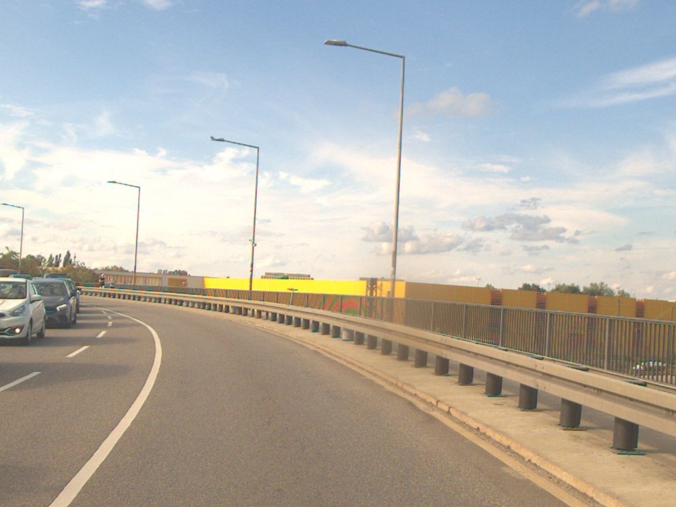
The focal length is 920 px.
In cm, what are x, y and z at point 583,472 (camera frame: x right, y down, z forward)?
(193, 165, 731)

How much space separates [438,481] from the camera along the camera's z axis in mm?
7239

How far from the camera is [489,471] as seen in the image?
7448mm

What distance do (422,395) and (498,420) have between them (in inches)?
105

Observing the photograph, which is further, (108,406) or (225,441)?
(108,406)

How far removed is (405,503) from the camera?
21.1ft

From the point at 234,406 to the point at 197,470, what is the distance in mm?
3701

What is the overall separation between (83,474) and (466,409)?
5127 mm

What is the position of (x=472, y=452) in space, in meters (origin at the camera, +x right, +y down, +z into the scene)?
(1.23, 1.73, 8.45)

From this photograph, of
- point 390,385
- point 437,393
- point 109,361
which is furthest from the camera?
point 109,361

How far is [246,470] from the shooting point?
7469 millimetres

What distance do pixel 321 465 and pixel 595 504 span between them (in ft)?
7.57

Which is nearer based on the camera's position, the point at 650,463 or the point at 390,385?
the point at 650,463

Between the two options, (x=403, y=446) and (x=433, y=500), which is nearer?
(x=433, y=500)

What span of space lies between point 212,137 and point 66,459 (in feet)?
140

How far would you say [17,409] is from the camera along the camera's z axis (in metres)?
10.5

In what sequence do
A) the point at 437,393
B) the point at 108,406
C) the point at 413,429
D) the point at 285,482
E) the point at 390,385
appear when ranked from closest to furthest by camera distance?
the point at 285,482 → the point at 413,429 → the point at 108,406 → the point at 437,393 → the point at 390,385

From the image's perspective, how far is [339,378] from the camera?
14859 millimetres

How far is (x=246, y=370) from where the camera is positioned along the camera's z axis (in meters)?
15.6

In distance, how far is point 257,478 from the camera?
7065 mm

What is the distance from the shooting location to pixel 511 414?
10309 mm

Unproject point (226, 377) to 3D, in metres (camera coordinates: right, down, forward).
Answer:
(-1.79, 1.88, 14.64)

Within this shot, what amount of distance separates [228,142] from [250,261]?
20.4ft
